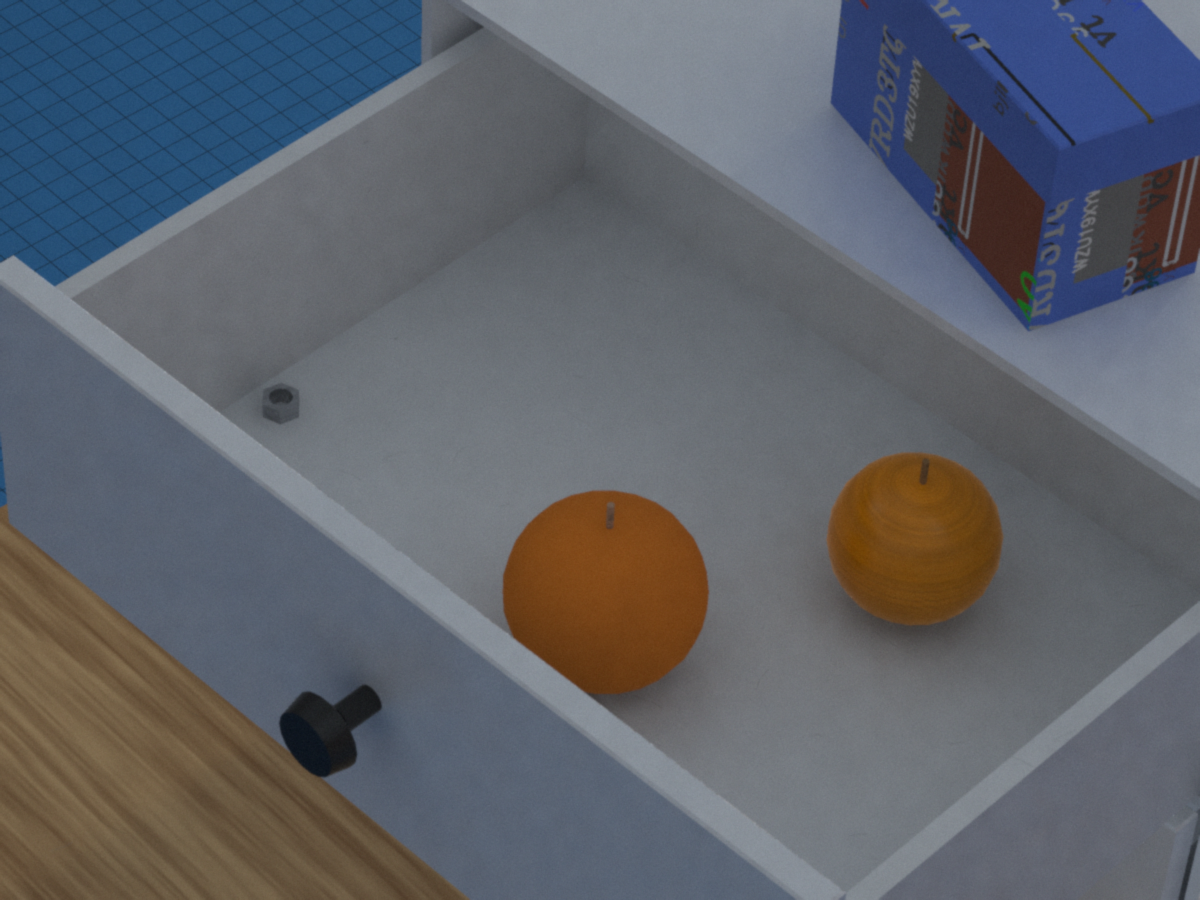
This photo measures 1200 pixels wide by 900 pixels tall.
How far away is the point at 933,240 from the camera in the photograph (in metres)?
1.275

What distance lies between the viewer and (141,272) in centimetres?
130.2

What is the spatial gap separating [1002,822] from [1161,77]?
243 mm

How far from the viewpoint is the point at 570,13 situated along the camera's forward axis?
53.17 inches

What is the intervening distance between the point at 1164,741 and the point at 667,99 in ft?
0.918

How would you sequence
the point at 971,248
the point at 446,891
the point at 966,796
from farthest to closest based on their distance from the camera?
the point at 446,891, the point at 971,248, the point at 966,796

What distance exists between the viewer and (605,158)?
4.801ft

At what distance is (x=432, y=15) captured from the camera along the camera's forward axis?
137.0 centimetres

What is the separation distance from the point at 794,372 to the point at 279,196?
0.204 metres

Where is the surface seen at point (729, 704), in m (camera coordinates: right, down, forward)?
(0.043, 0.085, 1.294)

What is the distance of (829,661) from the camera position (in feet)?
4.297

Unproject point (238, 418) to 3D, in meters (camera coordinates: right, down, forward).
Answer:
(-0.129, -0.011, 1.380)

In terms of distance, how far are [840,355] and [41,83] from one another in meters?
1.692

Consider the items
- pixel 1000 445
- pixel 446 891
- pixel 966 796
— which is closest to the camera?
pixel 966 796

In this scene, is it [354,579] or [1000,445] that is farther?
[1000,445]

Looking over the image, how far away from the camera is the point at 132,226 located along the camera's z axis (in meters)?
2.893

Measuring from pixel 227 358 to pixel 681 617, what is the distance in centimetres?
20.9

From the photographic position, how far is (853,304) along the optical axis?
4.586 ft

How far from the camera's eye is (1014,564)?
1345mm

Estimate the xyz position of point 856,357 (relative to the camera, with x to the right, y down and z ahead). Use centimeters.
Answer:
(9.4, -3.4, 141.3)

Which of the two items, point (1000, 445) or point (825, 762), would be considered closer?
point (825, 762)

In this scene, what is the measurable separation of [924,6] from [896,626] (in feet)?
0.720
